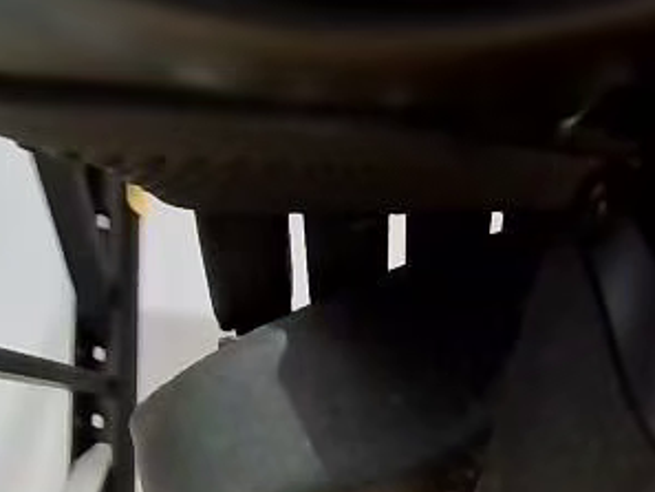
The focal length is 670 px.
[request] Going by depth from the camera, is the spot at pixel (543, 444) the nearer one relative to the spot at pixel (387, 360)? Return JSON.
[reply] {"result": true}
[request] Going by depth from the camera, is the spot at pixel (146, 43) the nearer one relative to the spot at pixel (342, 347)? Return JSON.
[reply] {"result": true}
[request] What's the z-distance of the spot at pixel (552, 391) from the camera in cm? Return JSON.
[reply] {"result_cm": 6.5}
[request] Work out how far the spot at pixel (43, 76) is from the camera's viewpoint. Report lengths in cm. Return JSON.
[reply] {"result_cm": 6.2}
[request] what is distance of the spot at pixel (444, 164) to the camera
Report lengths in cm. Return JSON.
[reply] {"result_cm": 6.6}
[request] Work out how far the spot at pixel (444, 164) is from the spot at pixel (43, 76). Report lengths in cm. Return JSON.
[reply] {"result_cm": 3.6}
[request] How far does the spot at pixel (342, 347) sit from the spot at pixel (543, 444) in cm? Return JSON.
[reply] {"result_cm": 3.6}
